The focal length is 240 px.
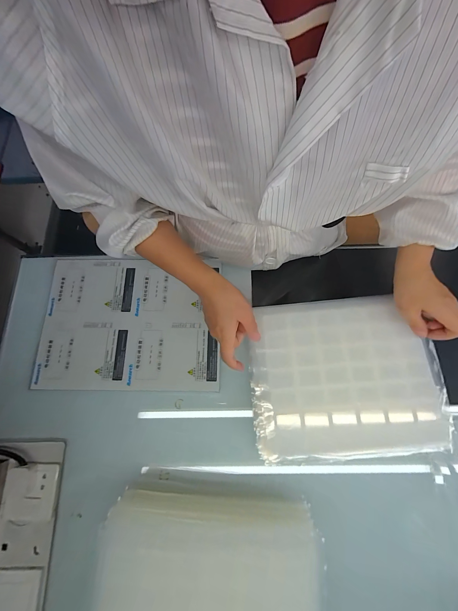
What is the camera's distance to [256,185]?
0.732 feet

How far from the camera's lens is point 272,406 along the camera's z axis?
38.2cm

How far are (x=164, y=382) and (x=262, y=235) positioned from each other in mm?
322

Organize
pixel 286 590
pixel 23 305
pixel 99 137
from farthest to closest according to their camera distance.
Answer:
1. pixel 23 305
2. pixel 286 590
3. pixel 99 137

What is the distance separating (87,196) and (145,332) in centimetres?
27.7

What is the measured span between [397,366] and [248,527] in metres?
0.335

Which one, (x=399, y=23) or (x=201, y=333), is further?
(x=201, y=333)

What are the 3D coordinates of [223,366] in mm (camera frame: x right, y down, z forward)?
(-10, 117, 471)

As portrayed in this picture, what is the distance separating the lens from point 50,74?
0.150 m

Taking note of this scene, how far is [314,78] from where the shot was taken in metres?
0.136

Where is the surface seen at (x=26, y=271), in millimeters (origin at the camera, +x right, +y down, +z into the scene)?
(-449, -76, 541)

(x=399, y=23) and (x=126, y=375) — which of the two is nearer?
(x=399, y=23)

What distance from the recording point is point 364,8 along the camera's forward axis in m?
0.113

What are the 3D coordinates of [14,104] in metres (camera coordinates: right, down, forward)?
(-0.135, -0.127, 0.154)

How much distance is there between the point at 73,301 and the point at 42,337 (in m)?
0.093

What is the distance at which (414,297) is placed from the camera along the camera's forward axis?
366 mm

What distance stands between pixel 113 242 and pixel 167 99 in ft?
0.669

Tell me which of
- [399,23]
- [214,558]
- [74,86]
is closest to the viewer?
[399,23]

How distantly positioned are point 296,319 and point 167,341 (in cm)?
25.3

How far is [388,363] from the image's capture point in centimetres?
39.2

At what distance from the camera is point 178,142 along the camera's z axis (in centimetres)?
19.3

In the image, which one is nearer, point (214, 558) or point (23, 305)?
point (214, 558)

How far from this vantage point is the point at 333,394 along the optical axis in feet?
1.268
